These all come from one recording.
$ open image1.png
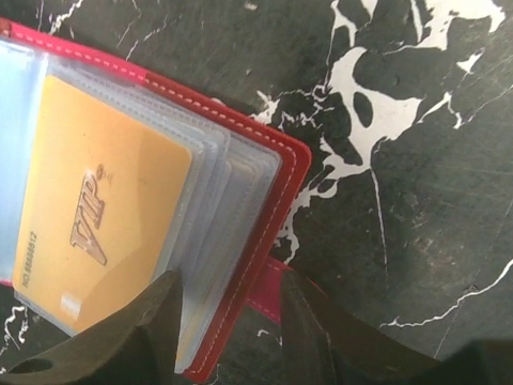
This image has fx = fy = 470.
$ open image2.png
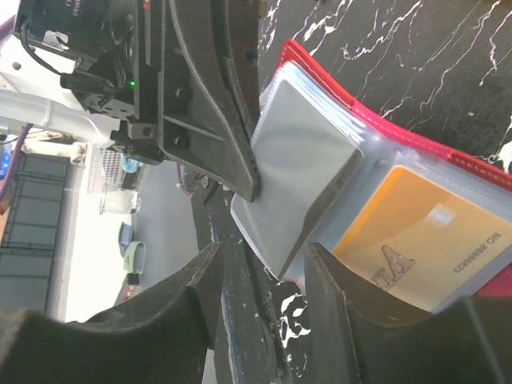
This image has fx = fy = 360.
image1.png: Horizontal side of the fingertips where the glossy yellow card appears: left
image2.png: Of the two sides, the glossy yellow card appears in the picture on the right.
